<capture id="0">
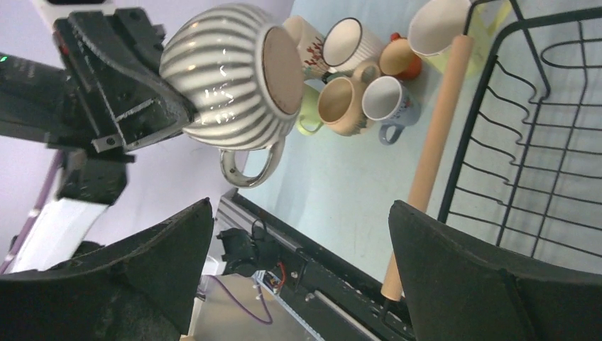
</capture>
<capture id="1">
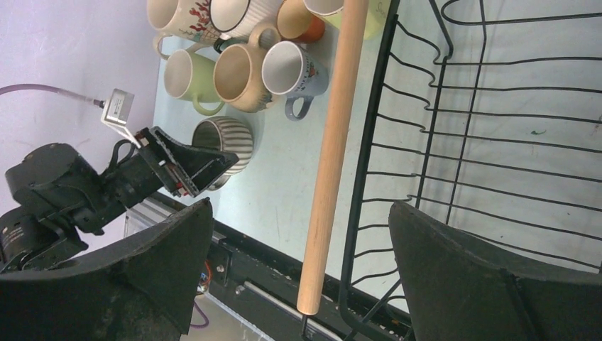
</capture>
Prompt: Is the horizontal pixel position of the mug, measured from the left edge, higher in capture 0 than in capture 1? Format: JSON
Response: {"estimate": "yes"}

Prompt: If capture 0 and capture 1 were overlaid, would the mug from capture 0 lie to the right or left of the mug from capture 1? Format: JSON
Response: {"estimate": "right"}

